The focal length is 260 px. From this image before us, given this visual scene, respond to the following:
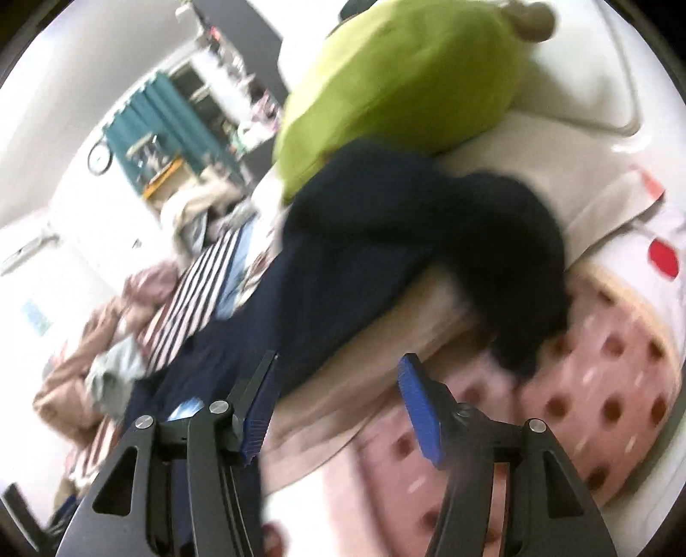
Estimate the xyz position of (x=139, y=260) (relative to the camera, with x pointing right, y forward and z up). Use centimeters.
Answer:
(-255.9, 267.3, 38.9)

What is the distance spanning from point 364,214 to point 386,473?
0.557ft

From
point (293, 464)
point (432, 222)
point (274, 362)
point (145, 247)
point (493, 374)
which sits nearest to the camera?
point (274, 362)

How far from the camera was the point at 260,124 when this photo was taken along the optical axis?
1665 mm

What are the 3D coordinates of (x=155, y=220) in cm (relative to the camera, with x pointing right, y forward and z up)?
(-218.1, 253.1, 83.4)

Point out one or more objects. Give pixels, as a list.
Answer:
- dark sleeve (510, 253)
- pink dotted cloth (600, 386)

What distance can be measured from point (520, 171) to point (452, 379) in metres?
0.157

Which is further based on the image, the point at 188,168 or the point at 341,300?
the point at 188,168

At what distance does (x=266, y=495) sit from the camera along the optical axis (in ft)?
0.565

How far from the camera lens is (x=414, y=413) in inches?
3.49

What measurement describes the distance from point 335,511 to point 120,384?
707 millimetres

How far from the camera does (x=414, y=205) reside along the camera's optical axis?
0.412ft

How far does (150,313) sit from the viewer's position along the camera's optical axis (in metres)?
0.971

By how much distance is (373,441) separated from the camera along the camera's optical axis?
0.173 metres

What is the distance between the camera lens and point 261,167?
1.280 meters

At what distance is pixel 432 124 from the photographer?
0.449ft

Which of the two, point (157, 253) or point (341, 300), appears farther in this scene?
point (157, 253)

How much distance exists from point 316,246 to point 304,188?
0.041 meters
